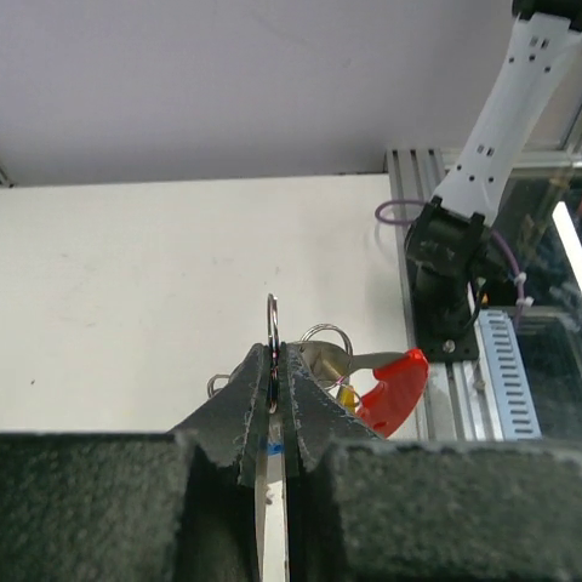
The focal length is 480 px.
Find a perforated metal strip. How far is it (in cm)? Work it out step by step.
Pixel: (505, 363)
Opposite edges: (491, 379), (524, 371)
Apparent span = sqrt((524 - 491)^2 + (379 - 371)^2) = 34 px
True span: about 4.0 cm
Depth = focal length * true span / apparent span = 480 * 4.0 / 34 = 56.5 cm
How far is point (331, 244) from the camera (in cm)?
68.3
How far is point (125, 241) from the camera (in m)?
0.729
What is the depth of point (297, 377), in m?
0.112
